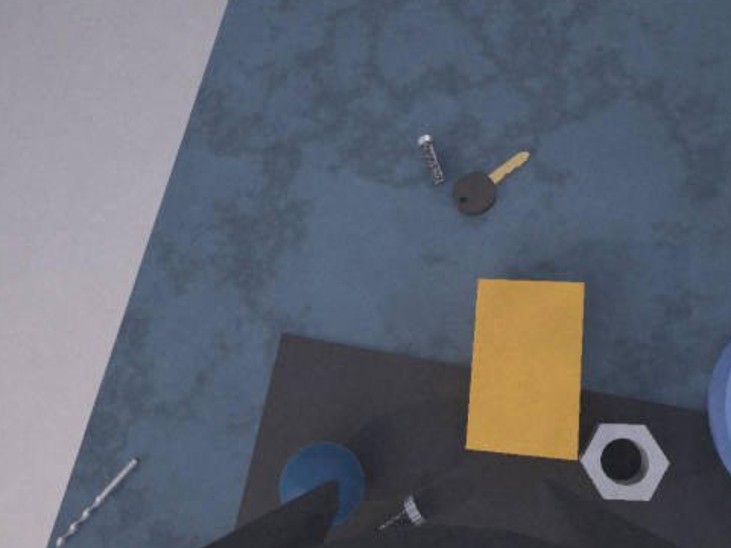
sideways and up-down fingertip shift to the block at column 526, row 368 - 39 mm to the right, then 26 mm up
the drill bit at column 101, row 498 lateral offset from jaws - 189 mm to the left
axial distance tip to the nut at column 640, row 478 - 82 mm
jaw alignment to the key at column 484, row 187 - 24 mm to the right, then 118 mm up
end effector lateral offset to the ball at column 324, row 468 - 52 mm to the left
shift to point the fingers at the bolt at column 411, row 513 - 13 mm to the left, then 44 mm down
the nut at column 640, row 478 L/R of the gripper - Right
